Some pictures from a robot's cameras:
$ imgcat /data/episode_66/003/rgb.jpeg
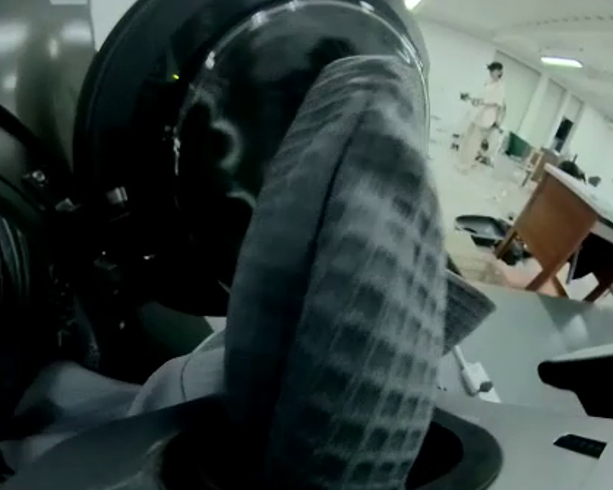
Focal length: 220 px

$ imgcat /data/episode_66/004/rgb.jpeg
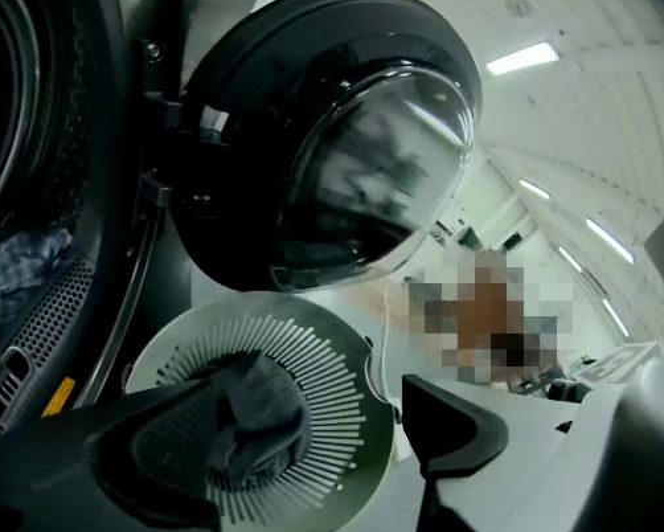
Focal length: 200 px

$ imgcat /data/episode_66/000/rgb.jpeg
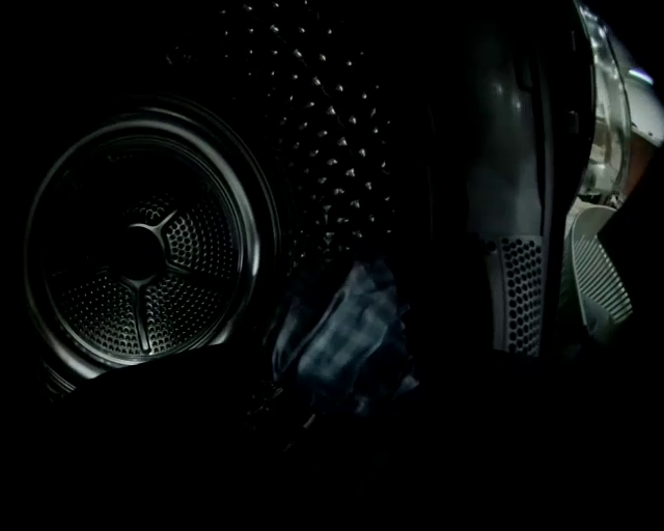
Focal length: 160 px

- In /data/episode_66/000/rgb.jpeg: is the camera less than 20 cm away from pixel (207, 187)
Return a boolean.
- false
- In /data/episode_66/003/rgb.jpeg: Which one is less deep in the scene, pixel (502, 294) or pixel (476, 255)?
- pixel (502, 294)
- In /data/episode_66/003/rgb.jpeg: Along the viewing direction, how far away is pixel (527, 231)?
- 81.2 cm
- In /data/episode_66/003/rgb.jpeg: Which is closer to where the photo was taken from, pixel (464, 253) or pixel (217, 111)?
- pixel (217, 111)
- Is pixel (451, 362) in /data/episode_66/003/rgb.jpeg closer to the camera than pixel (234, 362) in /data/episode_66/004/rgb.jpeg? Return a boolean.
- false
